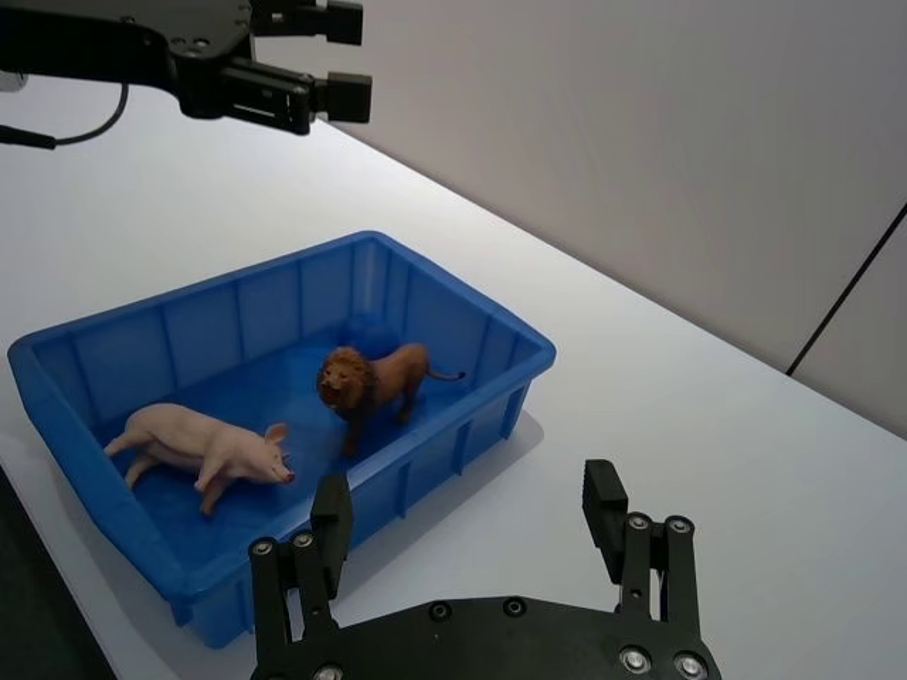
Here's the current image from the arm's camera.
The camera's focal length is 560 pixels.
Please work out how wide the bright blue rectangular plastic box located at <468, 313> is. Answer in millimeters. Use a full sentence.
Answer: Side to side, the width of the bright blue rectangular plastic box located at <468, 313> is about 180 mm.
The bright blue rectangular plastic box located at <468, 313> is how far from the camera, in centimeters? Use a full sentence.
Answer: From the lens, the bright blue rectangular plastic box located at <468, 313> is about 37.7 cm away.
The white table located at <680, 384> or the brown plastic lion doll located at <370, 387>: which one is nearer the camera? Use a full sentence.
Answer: In this photo, of the white table located at <680, 384> and the brown plastic lion doll located at <370, 387>, the one closer to the camera is the brown plastic lion doll.
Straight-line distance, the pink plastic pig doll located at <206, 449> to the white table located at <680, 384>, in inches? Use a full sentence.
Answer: The distance separating the pink plastic pig doll located at <206, 449> and the white table located at <680, 384> is roughly 14.0 in.
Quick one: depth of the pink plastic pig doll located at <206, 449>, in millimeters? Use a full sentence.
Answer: In this image, the depth of the pink plastic pig doll located at <206, 449> is roughly 290 mm.
